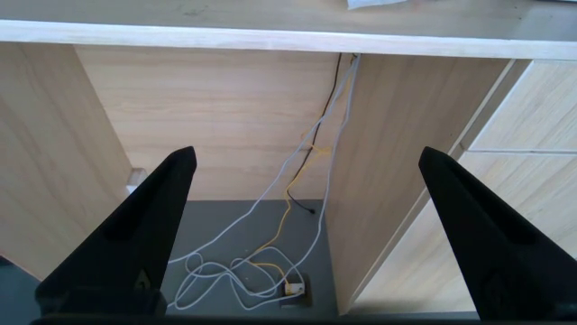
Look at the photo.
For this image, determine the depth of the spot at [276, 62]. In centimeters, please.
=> 81.5 cm
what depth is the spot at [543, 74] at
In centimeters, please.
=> 29.1 cm
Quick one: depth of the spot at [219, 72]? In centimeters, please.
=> 83.5 cm
